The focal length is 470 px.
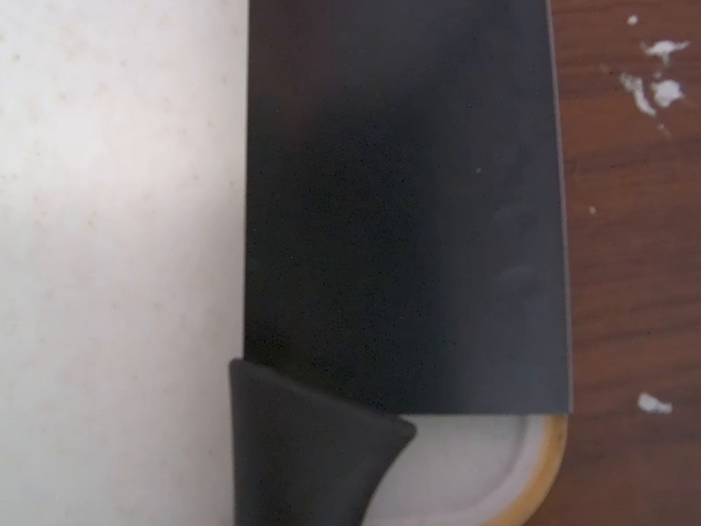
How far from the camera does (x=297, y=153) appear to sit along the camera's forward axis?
0.103 m

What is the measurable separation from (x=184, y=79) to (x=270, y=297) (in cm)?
5.4

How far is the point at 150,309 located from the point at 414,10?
8.5 cm

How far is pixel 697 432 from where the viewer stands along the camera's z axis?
0.115m

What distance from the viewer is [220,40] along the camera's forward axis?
11.2 cm

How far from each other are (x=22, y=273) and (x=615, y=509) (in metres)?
0.140

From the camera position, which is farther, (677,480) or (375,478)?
(677,480)

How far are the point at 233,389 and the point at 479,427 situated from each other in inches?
2.11

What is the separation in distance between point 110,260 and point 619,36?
131 millimetres

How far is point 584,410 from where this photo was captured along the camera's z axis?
4.43 inches

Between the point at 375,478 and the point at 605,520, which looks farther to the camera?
the point at 605,520

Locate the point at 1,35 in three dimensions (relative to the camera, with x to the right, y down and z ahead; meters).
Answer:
(-0.084, -0.051, 0.105)

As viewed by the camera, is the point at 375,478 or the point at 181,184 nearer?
the point at 375,478

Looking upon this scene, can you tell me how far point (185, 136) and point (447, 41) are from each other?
0.202ft

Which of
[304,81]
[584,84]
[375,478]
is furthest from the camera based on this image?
[584,84]

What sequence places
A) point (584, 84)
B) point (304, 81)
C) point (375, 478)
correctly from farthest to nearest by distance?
point (584, 84) → point (304, 81) → point (375, 478)

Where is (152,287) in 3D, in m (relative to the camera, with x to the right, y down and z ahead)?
(-0.045, 0.005, 0.101)

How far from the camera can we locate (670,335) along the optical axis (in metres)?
0.118

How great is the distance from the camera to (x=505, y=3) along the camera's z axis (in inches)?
4.54

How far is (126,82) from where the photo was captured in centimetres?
10.8

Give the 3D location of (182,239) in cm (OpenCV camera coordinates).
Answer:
(-3.9, -0.5, 10.4)

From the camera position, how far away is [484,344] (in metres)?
0.102

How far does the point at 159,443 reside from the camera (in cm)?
9.6
